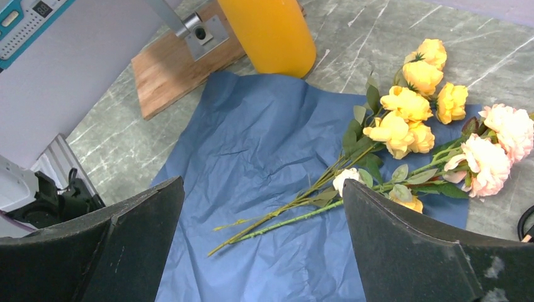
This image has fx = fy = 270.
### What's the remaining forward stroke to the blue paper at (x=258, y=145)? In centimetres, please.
Approx. 23.2 cm

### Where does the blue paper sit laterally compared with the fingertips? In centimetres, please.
Left 1.9 cm

